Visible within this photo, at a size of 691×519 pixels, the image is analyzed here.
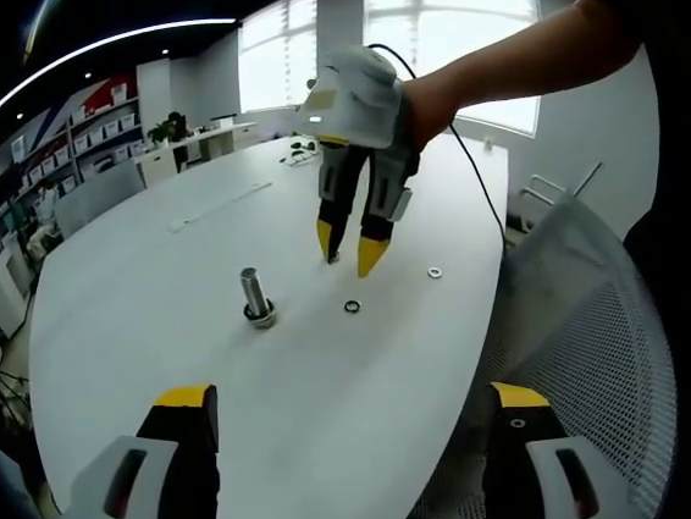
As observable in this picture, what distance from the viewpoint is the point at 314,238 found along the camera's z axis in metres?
0.413

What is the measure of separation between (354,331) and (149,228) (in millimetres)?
551

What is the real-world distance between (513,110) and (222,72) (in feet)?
13.882

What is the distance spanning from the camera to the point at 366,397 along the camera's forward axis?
19.9 cm

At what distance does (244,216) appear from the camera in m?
0.494

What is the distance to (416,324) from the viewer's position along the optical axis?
0.266 metres

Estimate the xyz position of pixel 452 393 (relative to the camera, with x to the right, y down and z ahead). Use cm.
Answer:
(9.7, 11.9, 19.6)

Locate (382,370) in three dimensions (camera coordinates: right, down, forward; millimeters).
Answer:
(35, 102, 221)

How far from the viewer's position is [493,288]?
1.022 ft

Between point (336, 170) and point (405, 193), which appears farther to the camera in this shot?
point (336, 170)

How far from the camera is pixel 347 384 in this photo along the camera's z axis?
0.690 feet

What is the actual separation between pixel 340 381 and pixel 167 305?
0.251 m

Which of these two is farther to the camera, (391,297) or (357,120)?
(391,297)

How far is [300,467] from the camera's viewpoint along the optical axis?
14.6 centimetres

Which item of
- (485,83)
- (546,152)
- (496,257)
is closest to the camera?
(485,83)

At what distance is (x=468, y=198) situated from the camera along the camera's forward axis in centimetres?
58.6

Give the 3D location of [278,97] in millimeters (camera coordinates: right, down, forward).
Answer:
(-915, -2291, 3023)

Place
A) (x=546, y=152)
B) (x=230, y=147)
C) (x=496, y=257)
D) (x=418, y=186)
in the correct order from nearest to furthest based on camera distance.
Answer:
1. (x=496, y=257)
2. (x=418, y=186)
3. (x=546, y=152)
4. (x=230, y=147)

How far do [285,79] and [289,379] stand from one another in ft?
12.261

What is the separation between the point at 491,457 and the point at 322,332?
0.701ft

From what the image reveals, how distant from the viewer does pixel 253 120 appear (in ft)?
11.102

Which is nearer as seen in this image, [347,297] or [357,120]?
[357,120]

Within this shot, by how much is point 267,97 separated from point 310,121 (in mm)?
3866
